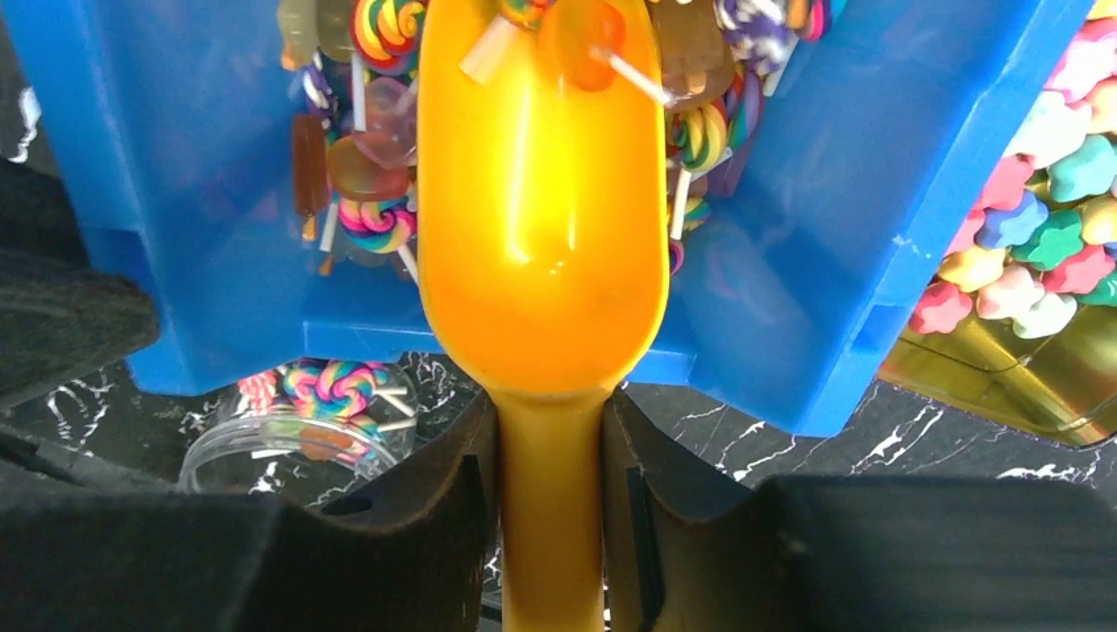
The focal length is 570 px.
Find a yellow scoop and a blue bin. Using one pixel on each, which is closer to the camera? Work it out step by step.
Yellow scoop: pixel (540, 152), depth ≈ 15.3 cm
Blue bin: pixel (169, 92), depth ≈ 9.9 cm
Depths: 9.9 < 15.3
Closer: blue bin
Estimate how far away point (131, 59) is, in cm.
8.9
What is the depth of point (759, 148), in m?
0.155
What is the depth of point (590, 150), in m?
0.151
